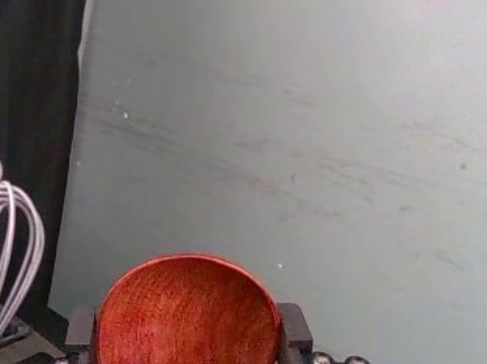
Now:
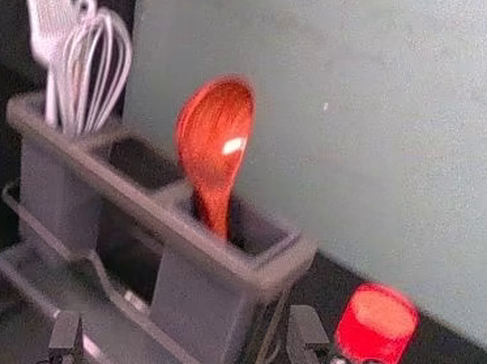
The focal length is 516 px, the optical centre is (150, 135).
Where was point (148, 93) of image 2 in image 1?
[82, 246]
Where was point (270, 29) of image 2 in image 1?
[216, 180]
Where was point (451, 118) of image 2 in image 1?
[419, 281]
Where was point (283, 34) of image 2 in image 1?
[230, 185]
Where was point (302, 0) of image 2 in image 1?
[248, 150]
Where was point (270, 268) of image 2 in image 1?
out of view
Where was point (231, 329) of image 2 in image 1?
out of view
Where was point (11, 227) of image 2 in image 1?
out of view
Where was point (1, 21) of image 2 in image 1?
out of view
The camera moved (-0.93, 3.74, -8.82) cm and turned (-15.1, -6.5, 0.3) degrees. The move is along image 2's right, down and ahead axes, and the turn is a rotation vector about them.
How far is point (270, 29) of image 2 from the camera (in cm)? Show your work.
Same point in image 1: (216, 180)
Lens distortion: small
Without the rotation = (216, 180) rotated by (15.1, 6.5, -0.3) degrees = (278, 42)
Shift in y = 42 - 29 = 13 px
Pixels from centre = 42 - 135 = -93 px
Depth = (focal length * move down - pixels from centre * move ahead) / shift = (516 * 3.74 - (-93) * (-8.82)) / 13 = (1929.84 - 820.26) / 13 = 1109.58 / 13 = 85.4 cm
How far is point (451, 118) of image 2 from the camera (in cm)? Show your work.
Same point in image 1: (419, 281)
Lens distortion: small
Without the rotation = (419, 281) rotated by (15.1, 6.5, -0.3) degrees = (486, 145)
Shift in x = 486 - 451 = 35 px
Pixels from centre = 486 - 150 = 336 px
Depth = (focal length * move right - pixels from centre * move ahead) / shift = (516 * (-0.93) - 336 * (-8.82)) / 35 = (-479.88 - (-2963.52)) / 35 = 2483.64 / 35 = 71.0 cm
